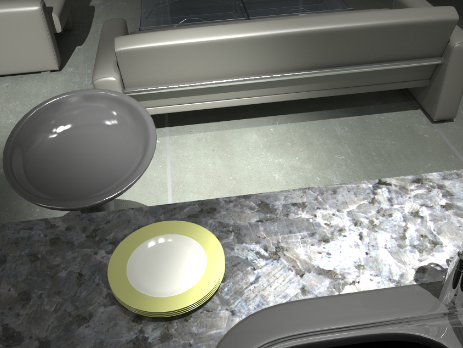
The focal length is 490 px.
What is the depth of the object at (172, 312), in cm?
91.1
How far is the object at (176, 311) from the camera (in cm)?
91.7
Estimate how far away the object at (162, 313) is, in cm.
91.4
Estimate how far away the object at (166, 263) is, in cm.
90.8
